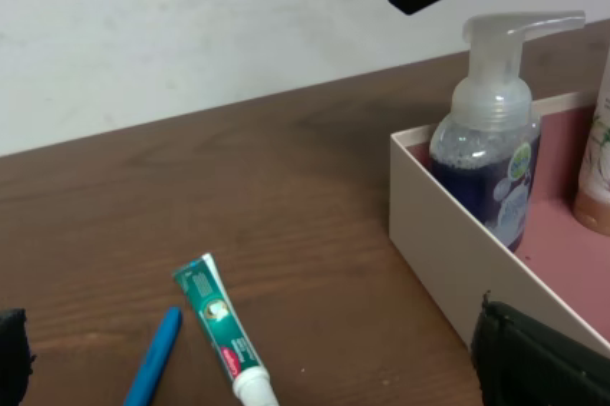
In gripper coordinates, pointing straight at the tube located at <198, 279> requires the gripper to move down.
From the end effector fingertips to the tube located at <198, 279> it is 246 mm.
